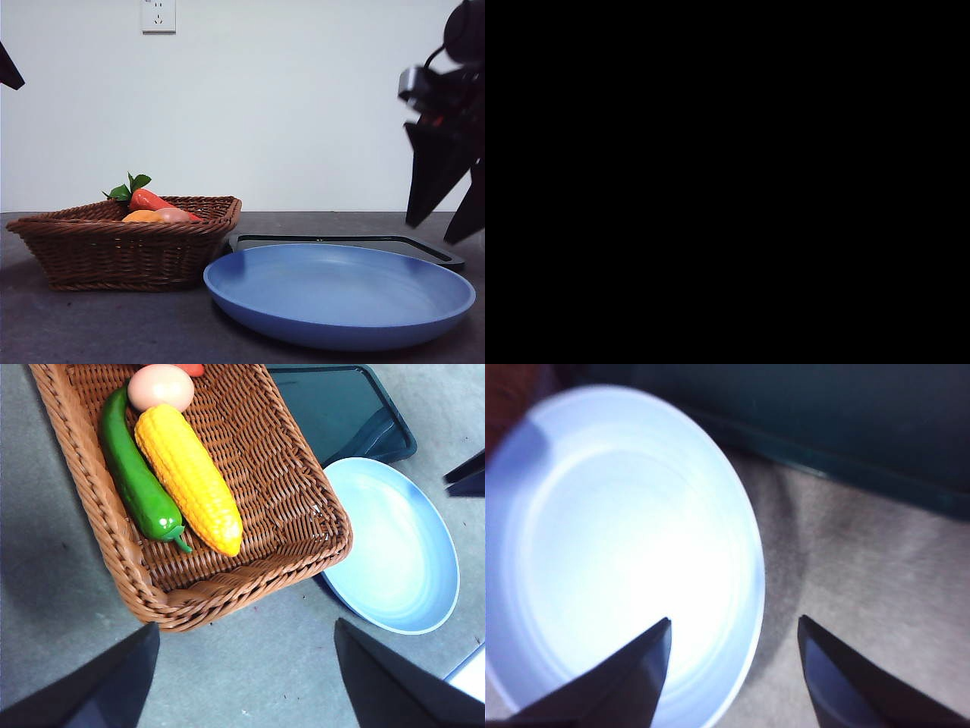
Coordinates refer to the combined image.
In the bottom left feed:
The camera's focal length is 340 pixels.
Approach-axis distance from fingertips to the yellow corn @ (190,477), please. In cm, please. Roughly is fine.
17
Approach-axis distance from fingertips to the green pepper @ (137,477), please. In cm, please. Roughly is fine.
17
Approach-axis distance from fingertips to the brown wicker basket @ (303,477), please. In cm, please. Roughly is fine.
22
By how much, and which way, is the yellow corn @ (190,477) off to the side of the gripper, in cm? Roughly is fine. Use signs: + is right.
-5
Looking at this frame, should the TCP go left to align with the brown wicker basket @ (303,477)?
No
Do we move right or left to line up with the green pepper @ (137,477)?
left
